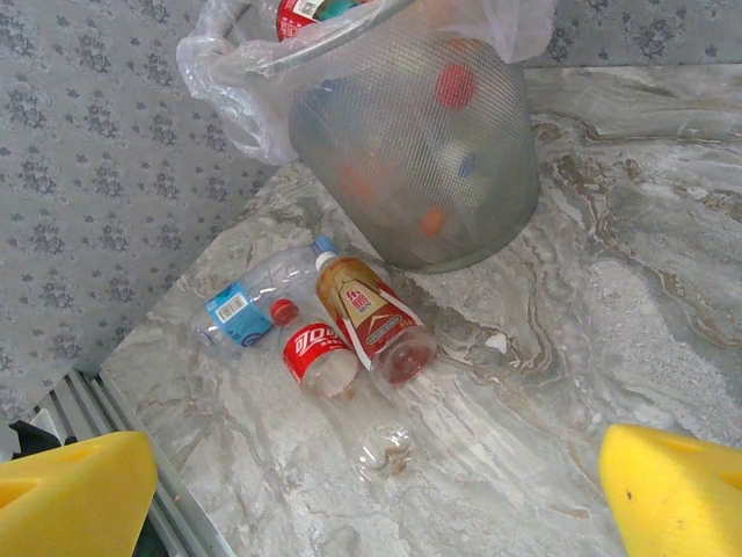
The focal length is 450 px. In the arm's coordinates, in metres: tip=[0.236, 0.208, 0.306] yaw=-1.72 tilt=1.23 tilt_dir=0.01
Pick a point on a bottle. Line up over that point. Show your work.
Bottle: pixel (392, 342)
Spot straight below the gripper: below the image
Gap right in the image ~ -0.083 m
Gap up in the image ~ 0.191 m
Image right, in the arm's axes = (cos(yaw), sin(yaw)) = (cos(-1.72), sin(-1.72)) = (-0.149, -0.989)
Image up, in the arm's axes = (-sin(yaw), cos(yaw)) = (0.989, -0.149)
Move = gap right * image right + gap up * image up = -0.083 * (-0.149, -0.989) + 0.191 * (0.989, -0.149) = (0.201, 0.054) m
New position = tip + move = (0.236, 0.208) + (0.201, 0.054) = (0.437, 0.262) m
Length of the move = sqrt(0.201**2 + 0.054**2) = 0.208 m
Lined up before the move (within 0.02 m)? 0.208 >= 0.02, so no
